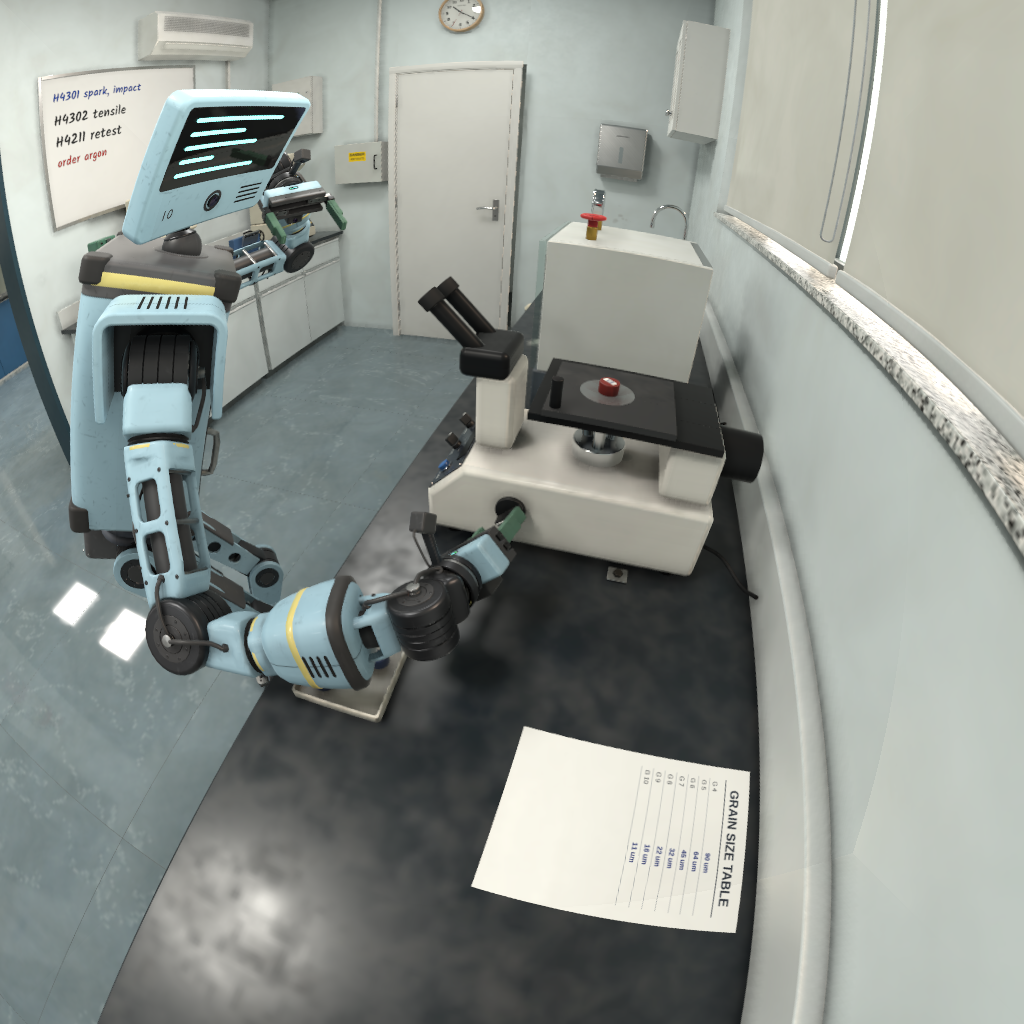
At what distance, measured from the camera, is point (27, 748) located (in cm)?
103.7

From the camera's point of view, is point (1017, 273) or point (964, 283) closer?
point (1017, 273)

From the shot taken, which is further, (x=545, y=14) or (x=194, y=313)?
(x=545, y=14)

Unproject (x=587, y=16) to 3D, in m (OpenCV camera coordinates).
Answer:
(0.462, -3.032, 1.997)

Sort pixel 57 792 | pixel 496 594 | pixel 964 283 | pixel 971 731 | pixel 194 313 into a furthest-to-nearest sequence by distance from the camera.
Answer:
1. pixel 57 792
2. pixel 496 594
3. pixel 194 313
4. pixel 964 283
5. pixel 971 731

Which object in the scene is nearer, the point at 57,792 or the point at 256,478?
the point at 57,792

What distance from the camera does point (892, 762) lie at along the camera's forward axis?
320 mm

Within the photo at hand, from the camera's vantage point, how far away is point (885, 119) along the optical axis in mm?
437

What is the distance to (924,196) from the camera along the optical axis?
0.38 m

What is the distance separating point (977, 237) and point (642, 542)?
2.015ft

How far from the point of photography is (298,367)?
10.490 ft

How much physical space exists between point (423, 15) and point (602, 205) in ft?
9.45

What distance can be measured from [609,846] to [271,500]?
2086 mm

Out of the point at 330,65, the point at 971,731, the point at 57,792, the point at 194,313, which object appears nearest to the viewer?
the point at 971,731

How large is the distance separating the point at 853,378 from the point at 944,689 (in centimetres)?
43.1

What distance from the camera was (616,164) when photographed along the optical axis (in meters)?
2.53

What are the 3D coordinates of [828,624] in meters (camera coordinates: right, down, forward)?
(0.387, 0.138, 0.523)

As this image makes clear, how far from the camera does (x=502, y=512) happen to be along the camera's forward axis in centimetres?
76.0

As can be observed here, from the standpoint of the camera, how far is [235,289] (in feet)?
1.93

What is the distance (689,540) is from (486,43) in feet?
11.21

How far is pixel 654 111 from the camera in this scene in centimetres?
233.4

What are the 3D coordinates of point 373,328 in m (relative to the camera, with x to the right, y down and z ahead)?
(-1.117, -1.480, 3.784)

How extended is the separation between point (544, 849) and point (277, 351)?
3.32m
